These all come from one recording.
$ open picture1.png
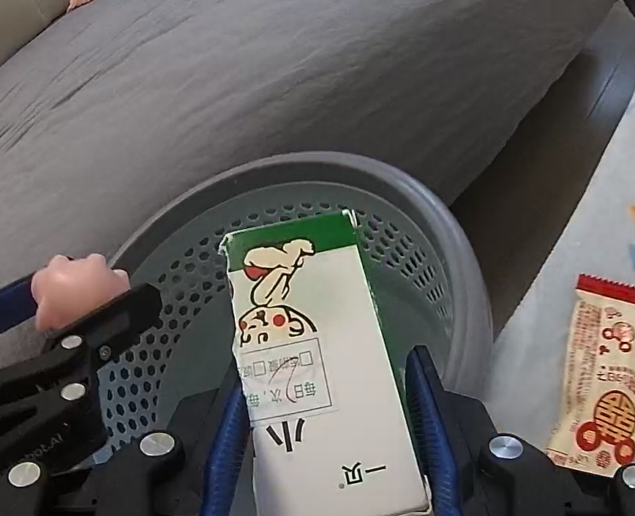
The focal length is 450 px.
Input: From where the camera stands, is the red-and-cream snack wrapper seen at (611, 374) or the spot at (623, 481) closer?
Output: The spot at (623, 481)
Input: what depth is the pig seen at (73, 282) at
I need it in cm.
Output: 15.9 centimetres
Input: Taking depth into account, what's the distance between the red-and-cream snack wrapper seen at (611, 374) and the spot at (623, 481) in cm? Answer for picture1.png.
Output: 11.1 centimetres
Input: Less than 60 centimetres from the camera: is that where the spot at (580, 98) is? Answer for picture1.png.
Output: Nope
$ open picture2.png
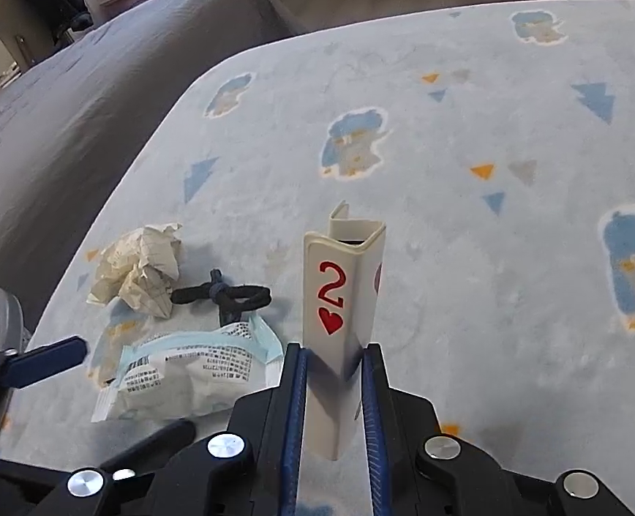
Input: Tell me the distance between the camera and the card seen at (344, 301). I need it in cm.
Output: 10.7 centimetres
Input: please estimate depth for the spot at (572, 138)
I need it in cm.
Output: 26.8 centimetres
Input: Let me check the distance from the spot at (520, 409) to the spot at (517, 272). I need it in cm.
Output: 7.7 centimetres
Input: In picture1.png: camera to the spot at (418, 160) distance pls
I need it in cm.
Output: 49.6 centimetres
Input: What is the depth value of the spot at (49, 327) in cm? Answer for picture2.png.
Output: 34.8 centimetres
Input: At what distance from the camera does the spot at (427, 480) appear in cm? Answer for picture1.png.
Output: 8.4 centimetres
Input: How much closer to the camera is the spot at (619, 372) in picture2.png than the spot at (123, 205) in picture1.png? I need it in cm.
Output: 18.2 centimetres
